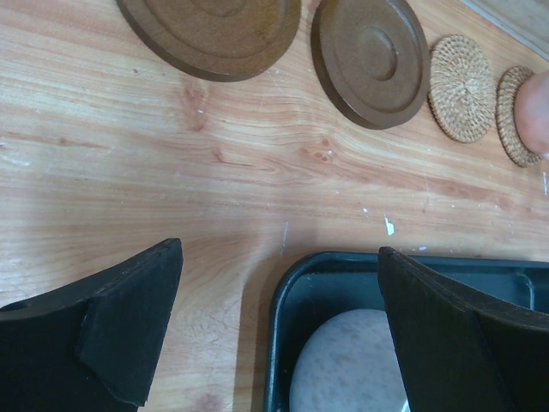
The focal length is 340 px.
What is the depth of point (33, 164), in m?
0.151
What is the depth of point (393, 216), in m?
0.261
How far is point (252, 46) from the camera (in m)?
0.195
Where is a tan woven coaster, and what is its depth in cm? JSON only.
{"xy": [461, 94], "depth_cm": 29.6}
